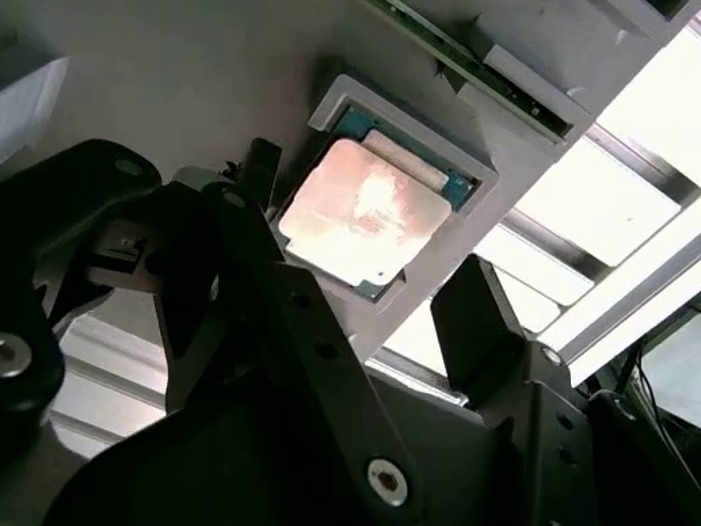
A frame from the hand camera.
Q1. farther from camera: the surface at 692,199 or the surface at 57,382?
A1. The surface at 692,199.

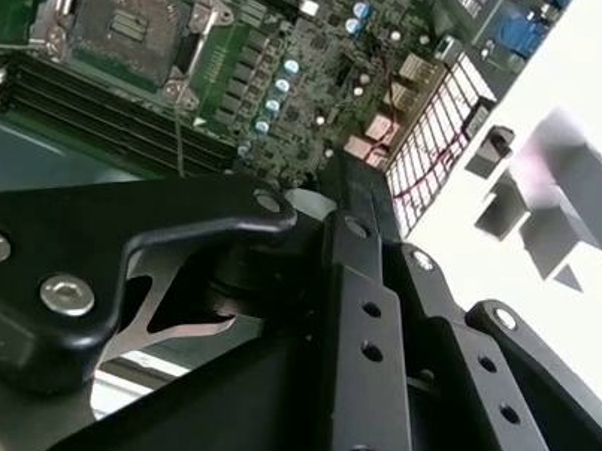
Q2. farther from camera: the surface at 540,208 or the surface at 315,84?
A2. The surface at 540,208.

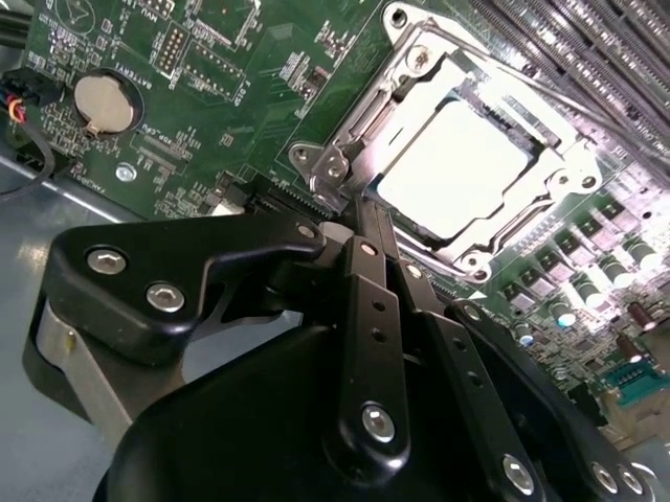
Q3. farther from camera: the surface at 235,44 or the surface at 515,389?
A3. The surface at 235,44.

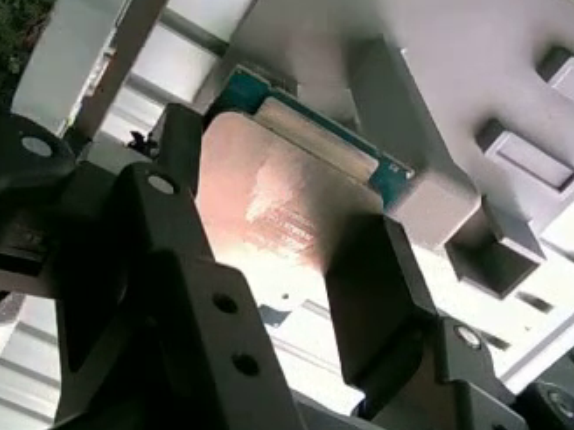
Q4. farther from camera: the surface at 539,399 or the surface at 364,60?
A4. The surface at 364,60.

